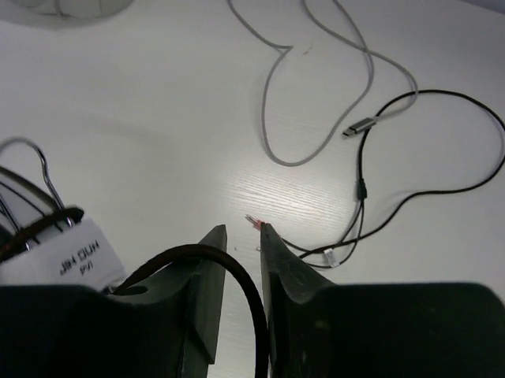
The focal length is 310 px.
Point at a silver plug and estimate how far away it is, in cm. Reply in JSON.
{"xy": [364, 124], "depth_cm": 42.1}
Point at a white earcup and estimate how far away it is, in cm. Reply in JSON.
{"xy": [71, 256], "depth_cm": 11.9}
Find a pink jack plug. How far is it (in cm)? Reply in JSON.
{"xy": [252, 220], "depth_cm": 38.3}
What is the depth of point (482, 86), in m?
0.478
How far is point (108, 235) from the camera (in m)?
0.357
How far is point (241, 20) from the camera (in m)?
0.451
